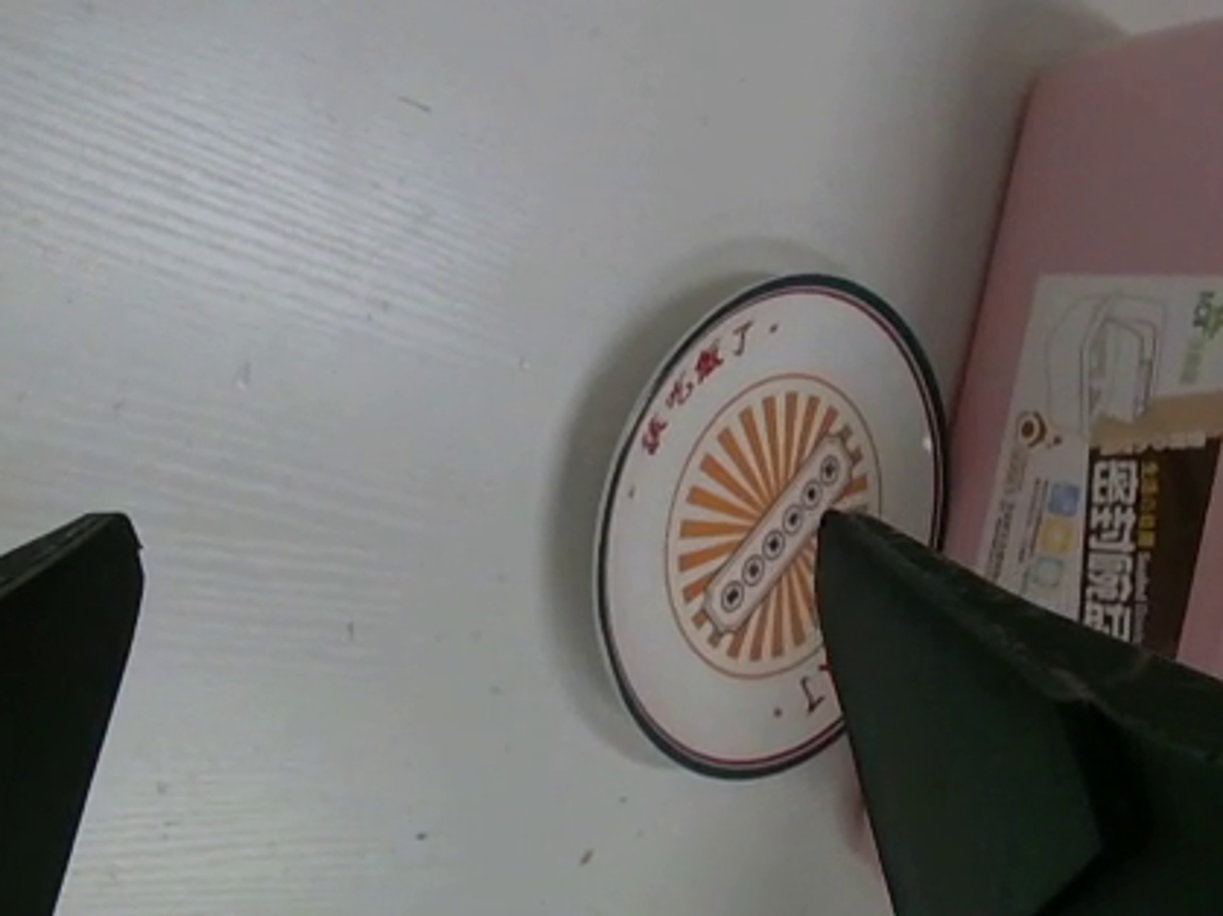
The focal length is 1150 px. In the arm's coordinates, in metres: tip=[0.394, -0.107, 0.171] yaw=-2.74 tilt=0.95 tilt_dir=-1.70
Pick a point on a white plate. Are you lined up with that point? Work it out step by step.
White plate: pixel (792, 409)
Where the gripper would land if it went straight down: (120, 427)
Offset right in the image ≈ 0.236 m
Offset up in the image ≈ -0.011 m
Image right, in the arm's axes = (cos(yaw), sin(yaw)) = (cos(-2.74), sin(-2.74)) = (-0.920, -0.391)
Image up, in the arm's axes = (-sin(yaw), cos(yaw)) = (0.391, -0.920)
Move = offset right · image right + offset up · image up = 0.236 · (-0.920, -0.391) + (-0.011) · (0.391, -0.920) = (-0.221, -0.082) m
Target = tip + move = (0.394, -0.107) + (-0.221, -0.082) = (0.173, -0.189) m
Length of the move = √((-0.221)² + (-0.082)²) = 0.236 m
Lined up (within 0.02 m)? 0.236 ≥ 0.02, so no
